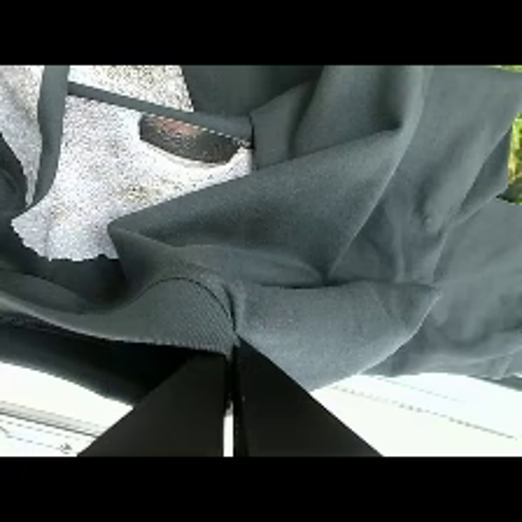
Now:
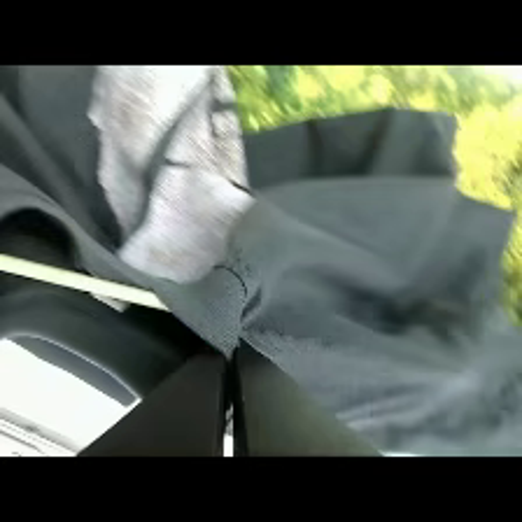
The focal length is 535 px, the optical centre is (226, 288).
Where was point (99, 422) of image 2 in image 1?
[64, 394]
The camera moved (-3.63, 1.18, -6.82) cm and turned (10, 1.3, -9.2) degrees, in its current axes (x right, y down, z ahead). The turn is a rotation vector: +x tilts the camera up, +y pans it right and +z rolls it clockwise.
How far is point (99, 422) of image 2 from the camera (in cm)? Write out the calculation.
In image 1: (64, 394)
Lens distortion: small
Corrected for the turn = (64, 394) rotated by (-10, -1.3, 9.2) degrees = (19, 466)
Shift in x = 19 − 99 = -80 px
Pixels from centre = 19 − 226 = -207 px
Depth = (focal length × move right − pixels from centre × move ahead) ÷ shift = (535 × (-3.63) − (-207) × (-6.82)) ÷ (-80) = (-1942.05 − 1411.74) ÷ (-80) = -3353.79 ÷ (-80) = 41.9 cm
